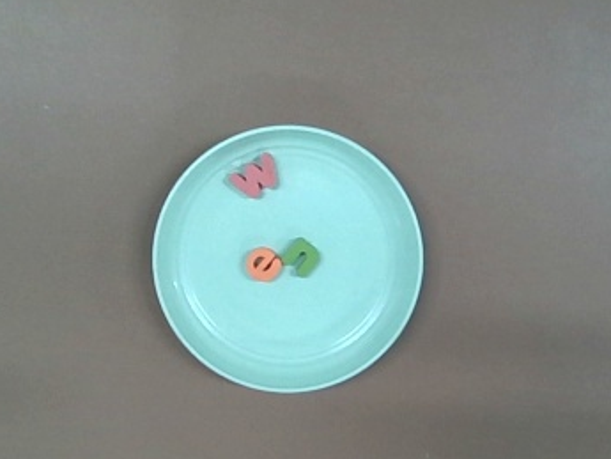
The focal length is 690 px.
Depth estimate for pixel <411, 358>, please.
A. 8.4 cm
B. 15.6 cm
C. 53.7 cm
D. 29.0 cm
C.

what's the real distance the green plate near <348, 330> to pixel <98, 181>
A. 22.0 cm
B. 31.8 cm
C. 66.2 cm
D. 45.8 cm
A.

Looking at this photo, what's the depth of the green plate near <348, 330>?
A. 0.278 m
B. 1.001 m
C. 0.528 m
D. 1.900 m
C.

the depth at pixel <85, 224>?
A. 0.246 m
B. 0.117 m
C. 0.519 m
C.

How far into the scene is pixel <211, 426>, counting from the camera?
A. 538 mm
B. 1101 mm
A.

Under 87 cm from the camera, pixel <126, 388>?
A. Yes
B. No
A.

